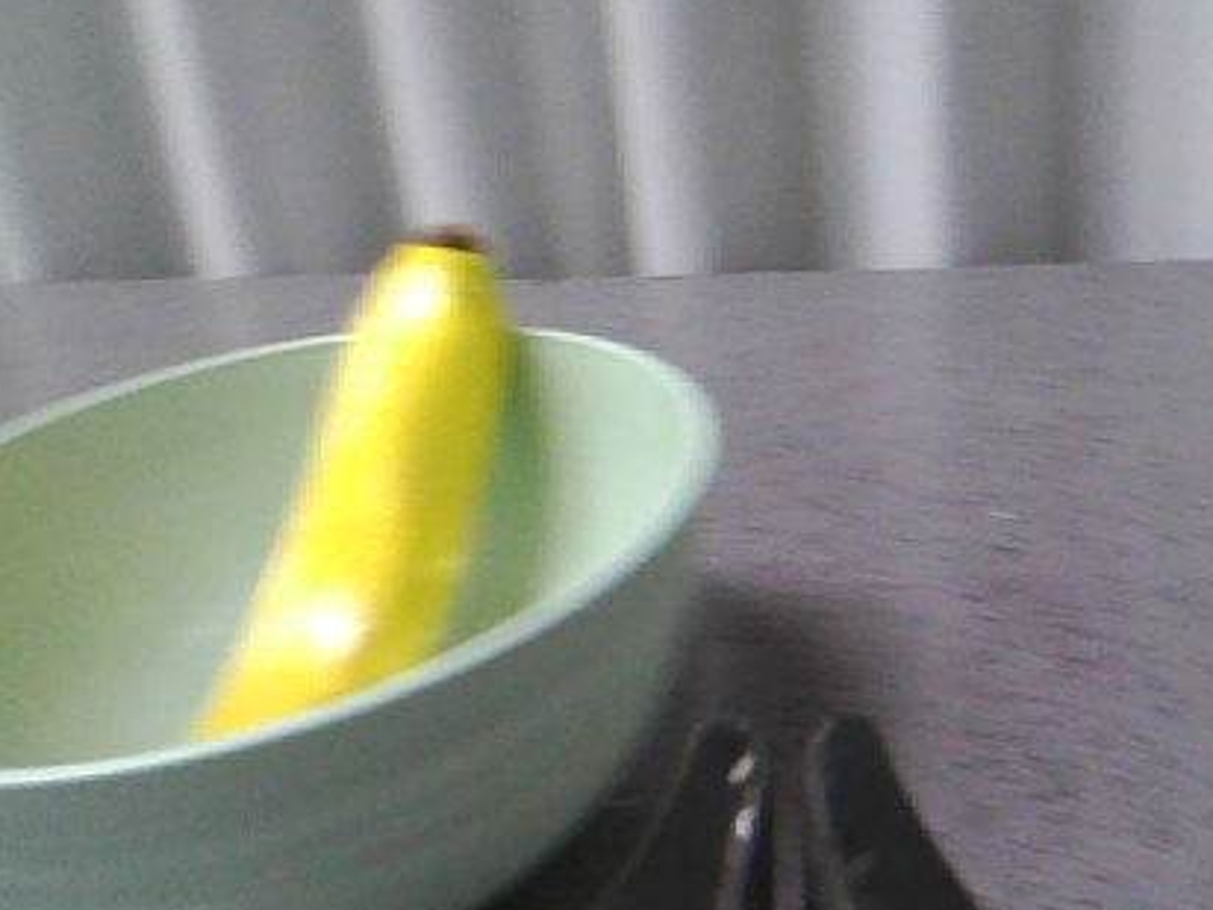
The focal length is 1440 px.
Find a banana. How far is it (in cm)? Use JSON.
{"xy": [372, 555], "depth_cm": 35.3}
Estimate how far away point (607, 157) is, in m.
0.746
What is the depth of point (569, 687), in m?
0.264
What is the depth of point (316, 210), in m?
0.793
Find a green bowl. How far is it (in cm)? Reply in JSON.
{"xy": [25, 622], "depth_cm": 36.1}
